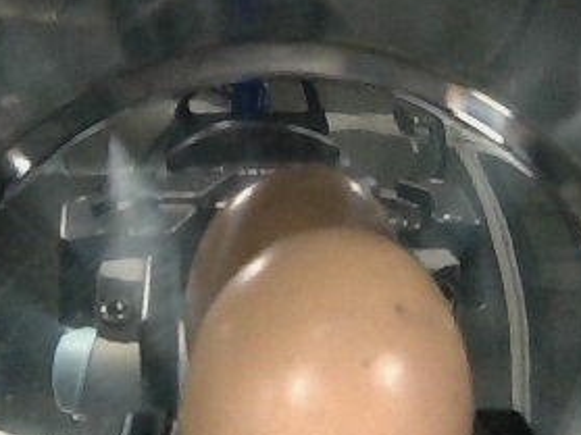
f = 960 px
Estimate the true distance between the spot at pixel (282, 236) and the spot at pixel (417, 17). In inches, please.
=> 2.6 inches
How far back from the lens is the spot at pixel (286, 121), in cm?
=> 19.4 centimetres
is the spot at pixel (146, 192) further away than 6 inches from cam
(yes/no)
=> yes
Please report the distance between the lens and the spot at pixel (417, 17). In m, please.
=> 0.185 metres
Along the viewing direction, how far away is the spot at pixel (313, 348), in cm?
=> 12.1 centimetres
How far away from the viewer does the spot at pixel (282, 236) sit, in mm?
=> 142 millimetres
